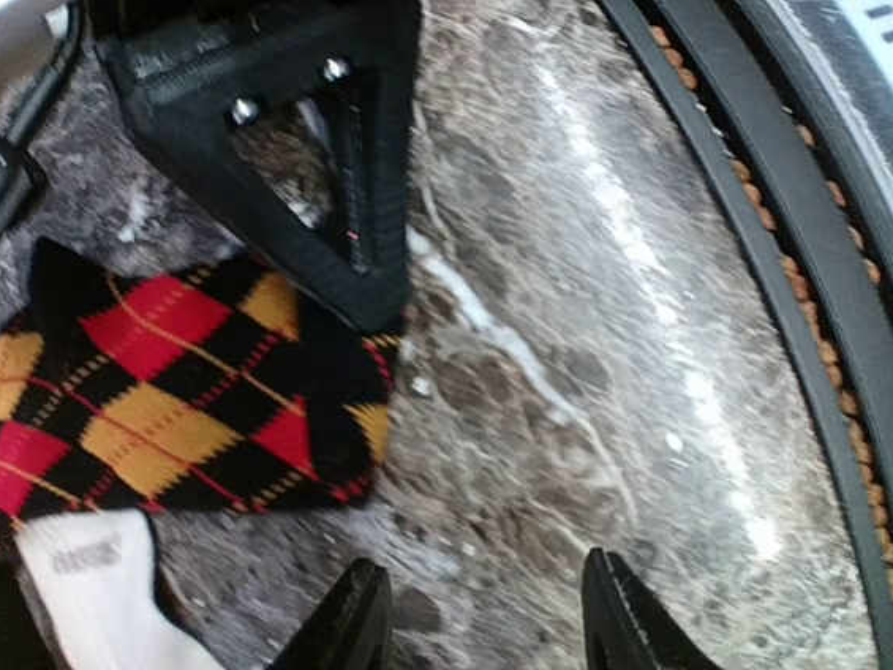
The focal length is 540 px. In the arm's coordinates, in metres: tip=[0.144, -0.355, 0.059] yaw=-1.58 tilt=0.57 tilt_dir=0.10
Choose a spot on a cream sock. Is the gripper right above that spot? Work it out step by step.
Cream sock: pixel (89, 563)
Where the gripper would land: (499, 517)
Error right in the picture ≈ -0.141 m
Error up in the picture ≈ -0.030 m
Picture right, in the arm's axes = (cos(yaw), sin(yaw)) = (cos(-1.58), sin(-1.58)) = (-0.009, -1.000)
Picture up, in the arm's axes = (-sin(yaw), cos(yaw)) = (1.000, -0.009)
Move = error right × picture right + error up × picture up = -0.141 × (-0.009, -1.000) + (-0.030) × (1.000, -0.009) = (-0.029, 0.141) m
New position = tip + move = (0.144, -0.355) + (-0.029, 0.141) = (0.115, -0.214) m
Length of the move = √((-0.029)² + 0.141²) = 0.144 m
Lined up (within 0.02 m)? 0.144 ≥ 0.02, so no
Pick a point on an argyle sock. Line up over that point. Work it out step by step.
Argyle sock: pixel (198, 386)
Where the gripper would land: (499, 517)
Error right in the picture ≈ -0.087 m
Error up in the picture ≈ 0.035 m
Picture right, in the arm's axes = (cos(yaw), sin(yaw)) = (cos(-1.58), sin(-1.58)) = (-0.009, -1.000)
Picture up, in the arm's axes = (-sin(yaw), cos(yaw)) = (1.000, -0.009)
Move = error right × picture right + error up × picture up = -0.087 × (-0.009, -1.000) + 0.035 × (1.000, -0.009) = (0.036, 0.087) m
New position = tip + move = (0.144, -0.355) + (0.036, 0.087) = (0.180, -0.268) m
Length of the move = √(0.036² + 0.087²) = 0.094 m
Lined up before moving (within 0.02 m)? 0.094 ≥ 0.02, so no
